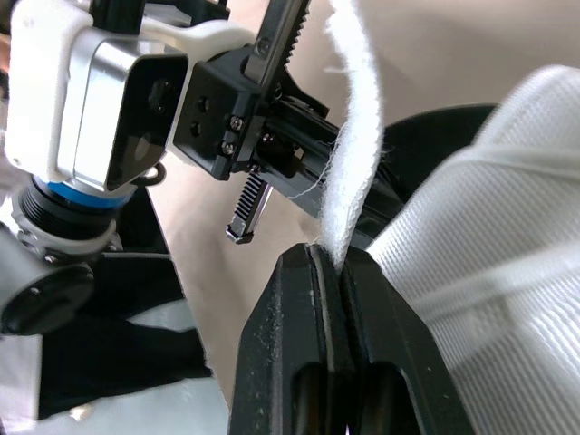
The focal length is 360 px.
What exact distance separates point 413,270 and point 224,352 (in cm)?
20.0

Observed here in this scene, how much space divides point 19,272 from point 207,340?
0.133m

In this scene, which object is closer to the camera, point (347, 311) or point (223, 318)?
point (347, 311)

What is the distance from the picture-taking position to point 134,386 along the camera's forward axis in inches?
32.79

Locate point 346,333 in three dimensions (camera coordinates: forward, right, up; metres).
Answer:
(0.063, 0.010, -0.020)

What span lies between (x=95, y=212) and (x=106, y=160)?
14.3 cm

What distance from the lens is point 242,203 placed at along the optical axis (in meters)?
0.171

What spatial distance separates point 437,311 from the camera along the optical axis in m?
0.084

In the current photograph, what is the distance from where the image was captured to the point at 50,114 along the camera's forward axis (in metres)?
0.089

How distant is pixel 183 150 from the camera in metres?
0.139

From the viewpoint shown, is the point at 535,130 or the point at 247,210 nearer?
the point at 535,130

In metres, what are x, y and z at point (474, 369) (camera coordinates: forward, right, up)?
(0.074, 0.039, -0.032)

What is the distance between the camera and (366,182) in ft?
0.292

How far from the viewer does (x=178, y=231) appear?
35.3 centimetres

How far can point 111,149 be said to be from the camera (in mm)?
94

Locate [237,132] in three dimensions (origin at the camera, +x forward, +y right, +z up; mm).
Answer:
(129, -19, 31)

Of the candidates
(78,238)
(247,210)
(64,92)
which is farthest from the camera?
(78,238)

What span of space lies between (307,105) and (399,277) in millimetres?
96

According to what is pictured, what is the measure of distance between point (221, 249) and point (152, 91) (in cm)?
19.5

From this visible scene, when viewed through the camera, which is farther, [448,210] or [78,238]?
[78,238]

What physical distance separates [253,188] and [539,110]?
111 millimetres

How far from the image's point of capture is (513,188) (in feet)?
0.272

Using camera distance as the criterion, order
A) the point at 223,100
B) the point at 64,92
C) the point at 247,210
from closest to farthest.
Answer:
the point at 64,92, the point at 223,100, the point at 247,210
